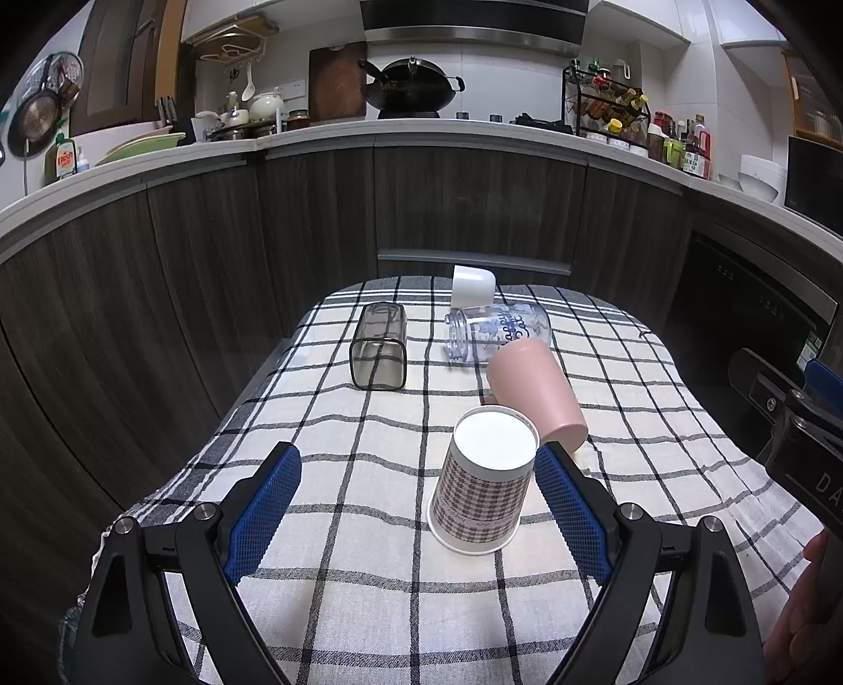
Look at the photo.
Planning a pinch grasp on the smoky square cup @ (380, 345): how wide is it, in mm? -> 57 mm.
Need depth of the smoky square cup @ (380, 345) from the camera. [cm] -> 32.0 cm.
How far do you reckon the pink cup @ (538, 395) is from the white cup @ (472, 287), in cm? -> 24.6 cm.
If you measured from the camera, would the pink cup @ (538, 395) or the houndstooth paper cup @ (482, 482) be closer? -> The houndstooth paper cup.
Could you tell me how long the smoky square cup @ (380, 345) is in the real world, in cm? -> 10.3 cm.
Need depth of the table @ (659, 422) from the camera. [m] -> 0.303 m.
